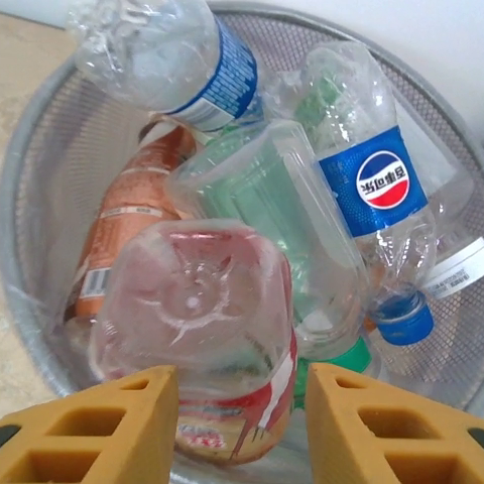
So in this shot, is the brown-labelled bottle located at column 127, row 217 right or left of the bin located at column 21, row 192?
Right.
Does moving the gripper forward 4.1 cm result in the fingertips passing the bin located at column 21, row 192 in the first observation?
Nope.
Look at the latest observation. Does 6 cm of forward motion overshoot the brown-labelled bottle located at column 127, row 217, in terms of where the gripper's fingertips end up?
Nope.
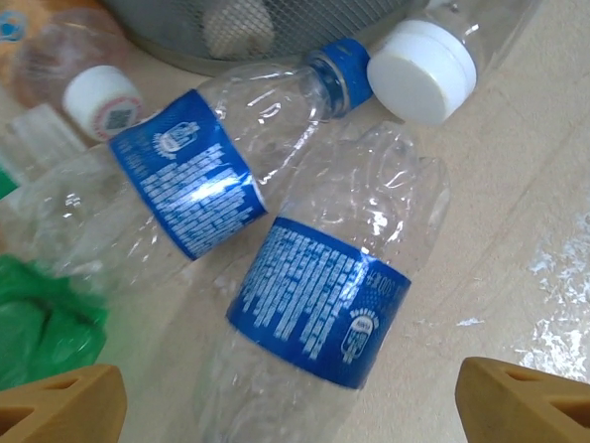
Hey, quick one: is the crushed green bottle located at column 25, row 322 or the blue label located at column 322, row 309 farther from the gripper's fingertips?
The crushed green bottle.
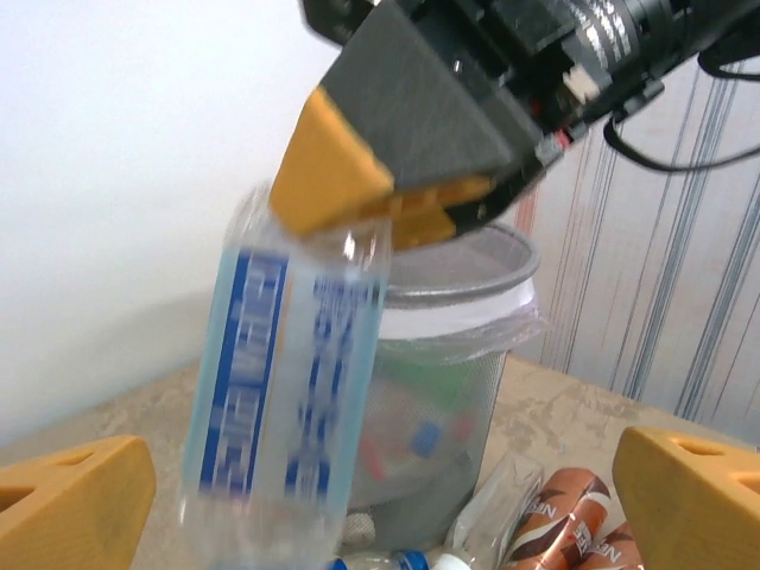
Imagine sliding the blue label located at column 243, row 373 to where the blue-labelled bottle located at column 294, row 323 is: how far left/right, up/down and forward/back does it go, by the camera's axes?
Right 1.6 cm, up 1.6 cm, back 0.2 cm.
